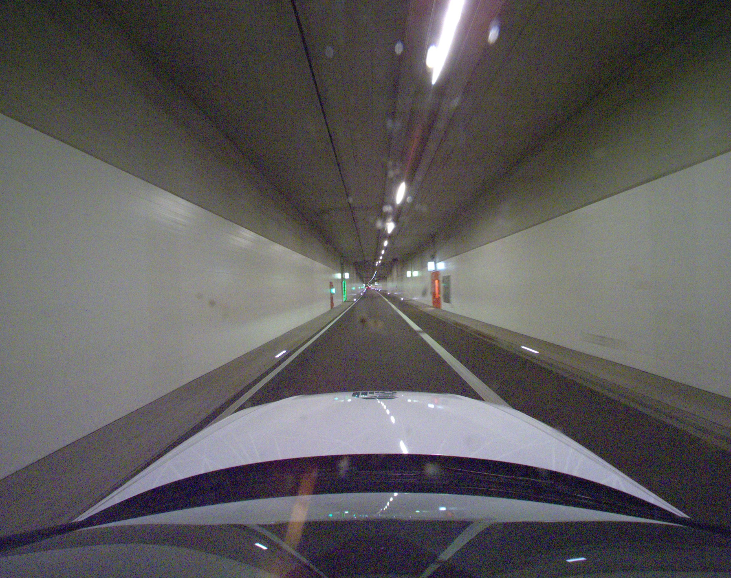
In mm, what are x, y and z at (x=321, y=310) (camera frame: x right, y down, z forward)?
(-2900, 1301, 15984)

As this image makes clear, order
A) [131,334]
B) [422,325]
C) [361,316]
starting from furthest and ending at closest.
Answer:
[361,316]
[422,325]
[131,334]

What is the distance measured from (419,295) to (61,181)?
2449 centimetres

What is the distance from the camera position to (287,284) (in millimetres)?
10057

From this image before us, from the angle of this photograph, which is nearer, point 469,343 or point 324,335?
point 469,343

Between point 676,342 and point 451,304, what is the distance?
11.6 metres

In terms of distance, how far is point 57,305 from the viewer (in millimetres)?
2694

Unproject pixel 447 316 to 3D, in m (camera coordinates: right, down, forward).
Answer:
(3.80, 1.41, 13.55)

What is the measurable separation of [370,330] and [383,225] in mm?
7074

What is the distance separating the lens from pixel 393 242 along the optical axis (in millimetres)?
21564

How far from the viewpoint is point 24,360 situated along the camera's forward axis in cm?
243

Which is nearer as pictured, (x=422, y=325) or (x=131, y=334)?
(x=131, y=334)

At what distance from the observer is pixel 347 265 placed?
117ft

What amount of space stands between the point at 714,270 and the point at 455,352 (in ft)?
13.5

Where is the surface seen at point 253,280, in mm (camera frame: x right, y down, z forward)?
(-3065, -188, 7154)

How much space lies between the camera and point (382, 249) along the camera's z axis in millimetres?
25391

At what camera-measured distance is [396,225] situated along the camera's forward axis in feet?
49.2

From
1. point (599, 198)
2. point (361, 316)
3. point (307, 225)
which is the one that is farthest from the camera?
point (361, 316)

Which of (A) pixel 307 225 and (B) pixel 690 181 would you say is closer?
(B) pixel 690 181

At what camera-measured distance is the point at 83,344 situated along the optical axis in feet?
9.53

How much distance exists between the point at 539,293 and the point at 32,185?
9.03 meters

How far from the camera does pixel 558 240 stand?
21.0ft

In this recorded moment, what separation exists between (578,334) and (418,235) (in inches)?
548
